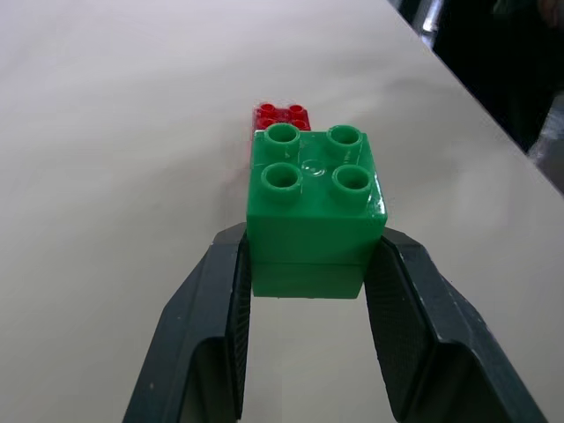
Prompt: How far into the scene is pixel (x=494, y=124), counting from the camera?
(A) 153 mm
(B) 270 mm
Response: (B) 270 mm

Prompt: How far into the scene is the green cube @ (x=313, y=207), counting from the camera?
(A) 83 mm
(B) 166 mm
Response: (A) 83 mm

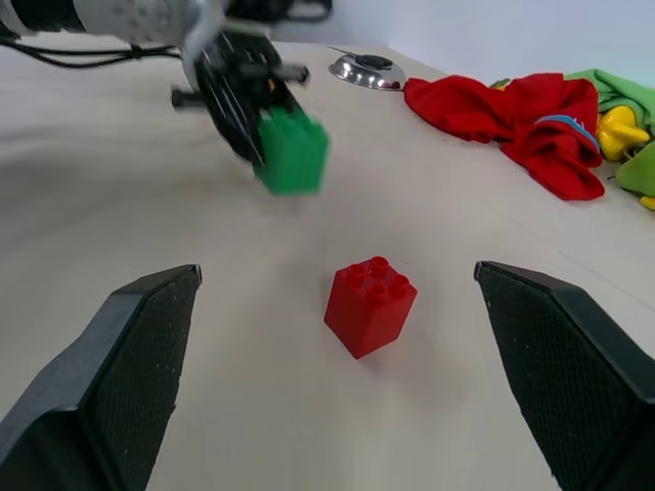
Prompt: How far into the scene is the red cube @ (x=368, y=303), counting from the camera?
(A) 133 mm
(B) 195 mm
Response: (B) 195 mm

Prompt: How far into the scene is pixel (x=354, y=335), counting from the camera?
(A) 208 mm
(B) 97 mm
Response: (A) 208 mm

